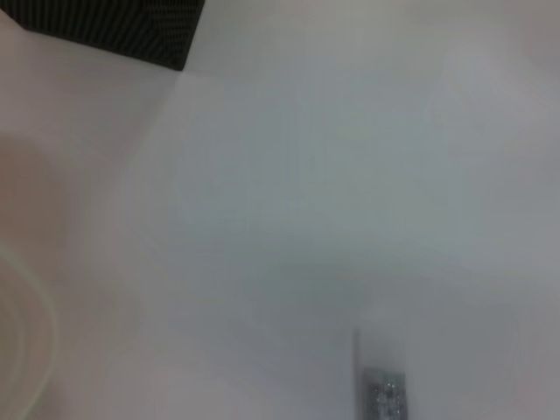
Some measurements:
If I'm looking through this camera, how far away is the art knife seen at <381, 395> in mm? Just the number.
190

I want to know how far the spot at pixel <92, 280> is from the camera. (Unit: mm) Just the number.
203

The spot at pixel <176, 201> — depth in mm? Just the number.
205

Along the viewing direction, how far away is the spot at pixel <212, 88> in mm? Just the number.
210

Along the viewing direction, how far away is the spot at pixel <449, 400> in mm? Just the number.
189

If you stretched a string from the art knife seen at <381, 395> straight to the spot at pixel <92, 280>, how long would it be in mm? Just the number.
115

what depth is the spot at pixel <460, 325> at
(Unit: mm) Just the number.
192

